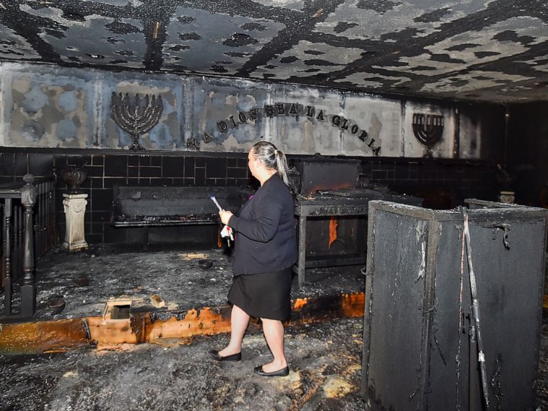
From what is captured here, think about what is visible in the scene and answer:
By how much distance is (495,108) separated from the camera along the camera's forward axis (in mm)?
8980

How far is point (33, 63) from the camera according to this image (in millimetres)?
5853

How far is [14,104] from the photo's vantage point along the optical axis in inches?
231

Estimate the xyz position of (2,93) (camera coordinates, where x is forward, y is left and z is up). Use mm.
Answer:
(5789, 4144, 1708)

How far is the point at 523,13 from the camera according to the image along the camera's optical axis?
3.70 m

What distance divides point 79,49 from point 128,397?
177 inches

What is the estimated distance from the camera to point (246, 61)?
573cm

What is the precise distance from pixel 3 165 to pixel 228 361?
199 inches

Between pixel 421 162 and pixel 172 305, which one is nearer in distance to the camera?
pixel 172 305

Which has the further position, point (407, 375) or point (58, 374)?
point (58, 374)

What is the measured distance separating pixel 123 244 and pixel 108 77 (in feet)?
9.01

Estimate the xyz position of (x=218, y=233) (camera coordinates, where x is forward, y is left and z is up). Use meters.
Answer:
(6.63, 0.96, -0.48)

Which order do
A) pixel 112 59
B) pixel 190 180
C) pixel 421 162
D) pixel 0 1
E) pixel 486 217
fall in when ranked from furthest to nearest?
pixel 421 162 > pixel 190 180 > pixel 112 59 > pixel 0 1 > pixel 486 217

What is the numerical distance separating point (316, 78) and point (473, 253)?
5.33 m

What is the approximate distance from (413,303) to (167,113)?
18.3 feet

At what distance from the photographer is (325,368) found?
3.03m

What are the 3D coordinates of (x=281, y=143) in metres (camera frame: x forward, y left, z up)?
(7.31, -0.15, 1.18)

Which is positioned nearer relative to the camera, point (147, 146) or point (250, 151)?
point (250, 151)

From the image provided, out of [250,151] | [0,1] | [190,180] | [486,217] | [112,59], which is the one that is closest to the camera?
[486,217]

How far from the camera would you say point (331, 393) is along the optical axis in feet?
8.85

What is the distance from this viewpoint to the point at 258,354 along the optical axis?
3.19 metres

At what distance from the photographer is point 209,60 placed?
564 centimetres

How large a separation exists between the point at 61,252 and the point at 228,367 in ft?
12.9
